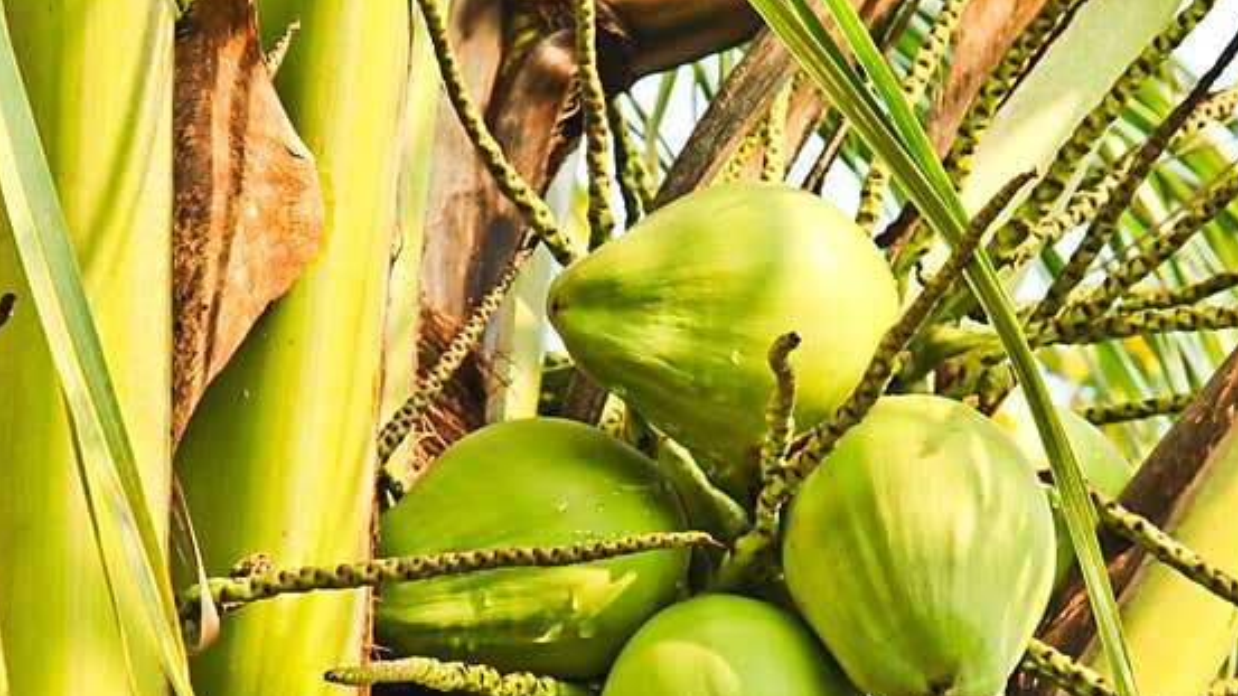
For this image, determine the depth of the green coconut at (726, 312). Report lengths in metres.
Answer:
Roughly 2.10m.
Estimate the green coconut at (726, 312)'s real width, not how big it looks in the image. Report lengths in metres.
Answer:
Roughly 0.17m.
